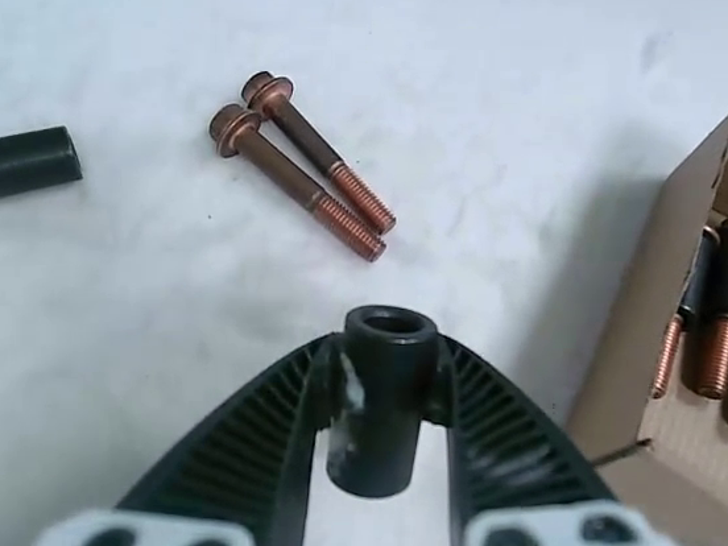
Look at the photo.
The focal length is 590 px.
Q: Give me the longest visible dimension of the gripped sleeve at (383,434). Report lengths in cm.
A: 4.1
Q: Teleop here, how wide is the gripped sleeve at (383,434) so I can set the jaws? Report lengths in cm.
A: 1.9
